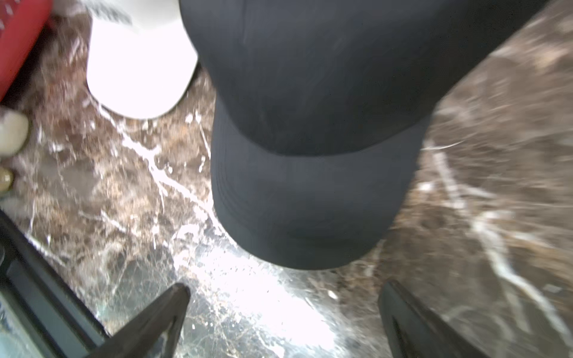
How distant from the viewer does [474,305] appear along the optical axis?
0.434 ft

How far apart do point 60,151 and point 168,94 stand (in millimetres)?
190

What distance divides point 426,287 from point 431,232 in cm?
3.6

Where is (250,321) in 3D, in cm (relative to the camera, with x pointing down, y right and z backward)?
(11.2, -2.9, -16.7)

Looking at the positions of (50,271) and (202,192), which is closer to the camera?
(202,192)

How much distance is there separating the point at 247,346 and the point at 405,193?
0.554 ft

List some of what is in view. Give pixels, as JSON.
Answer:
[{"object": "black brim", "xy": [297, 202]}]

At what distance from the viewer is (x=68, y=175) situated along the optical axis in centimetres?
26.4

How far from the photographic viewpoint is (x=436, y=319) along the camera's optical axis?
7.0 centimetres

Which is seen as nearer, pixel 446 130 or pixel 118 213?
pixel 446 130

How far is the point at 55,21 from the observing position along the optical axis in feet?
1.156

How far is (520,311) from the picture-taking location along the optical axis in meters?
0.126

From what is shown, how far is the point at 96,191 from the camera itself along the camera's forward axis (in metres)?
0.244

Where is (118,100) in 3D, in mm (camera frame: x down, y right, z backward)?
(-88, -204, -244)

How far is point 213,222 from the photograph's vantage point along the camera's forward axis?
0.194 m

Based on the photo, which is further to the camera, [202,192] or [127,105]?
[127,105]

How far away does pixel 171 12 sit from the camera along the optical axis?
0.631ft
